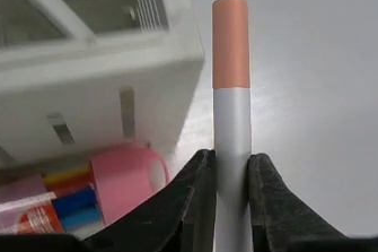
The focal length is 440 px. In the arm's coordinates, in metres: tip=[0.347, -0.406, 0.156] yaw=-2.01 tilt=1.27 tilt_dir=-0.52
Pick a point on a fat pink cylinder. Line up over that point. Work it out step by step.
Fat pink cylinder: pixel (124, 179)
Where the gripper would land: (232, 160)
Error right in the image ≈ -0.039 m
Error up in the image ≈ 0.014 m (as if seen from straight overhead; perspective puts the point's pixel below the landing spot)
Image right, in the arm's axes = (cos(yaw), sin(yaw)) = (cos(-2.01), sin(-2.01)) = (-0.425, -0.905)
Image up, in the arm's axes = (-sin(yaw), cos(yaw)) = (0.905, -0.425)
Move = error right · image right + error up · image up = -0.039 · (-0.425, -0.905) + 0.014 · (0.905, -0.425) = (0.029, 0.029) m
Target = tip + move = (0.347, -0.406) + (0.029, 0.029) = (0.376, -0.377) m
Length of the move = √(0.029² + 0.029²) = 0.041 m
Lined up to begin with (within 0.02 m)? 0.041 ≥ 0.02, so no
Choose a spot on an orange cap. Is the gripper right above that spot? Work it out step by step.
Orange cap: pixel (232, 44)
Where the gripper would land: (232, 160)
Error right in the image ≈ -0.004 m
Error up in the image ≈ 0.035 m
Image right, in the arm's axes = (cos(yaw), sin(yaw)) = (cos(-2.01), sin(-2.01)) = (-0.425, -0.905)
Image up, in the arm's axes = (-sin(yaw), cos(yaw)) = (0.905, -0.425)
Move = error right · image right + error up · image up = -0.004 · (-0.425, -0.905) + 0.035 · (0.905, -0.425) = (0.033, -0.011) m
Target = tip + move = (0.347, -0.406) + (0.033, -0.011) = (0.380, -0.417) m
Length of the move = √(0.033² + (-0.011)²) = 0.035 m
Lined up (within 0.02 m)? 0.035 ≥ 0.02, so no
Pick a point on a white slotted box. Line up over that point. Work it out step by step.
White slotted box: pixel (55, 101)
Where the gripper would land: (232, 160)
Error right in the image ≈ -0.066 m
Error up in the image ≈ 0.029 m
Image right, in the arm's axes = (cos(yaw), sin(yaw)) = (cos(-2.01), sin(-2.01)) = (-0.425, -0.905)
Image up, in the arm's axes = (-sin(yaw), cos(yaw)) = (0.905, -0.425)
Move = error right · image right + error up · image up = -0.066 · (-0.425, -0.905) + 0.029 · (0.905, -0.425) = (0.054, 0.047) m
Target = tip + move = (0.347, -0.406) + (0.054, 0.047) = (0.401, -0.359) m
Length of the move = √(0.054² + 0.047²) = 0.072 m
Lined up to begin with (within 0.02 m)? 0.072 ≥ 0.02, so no
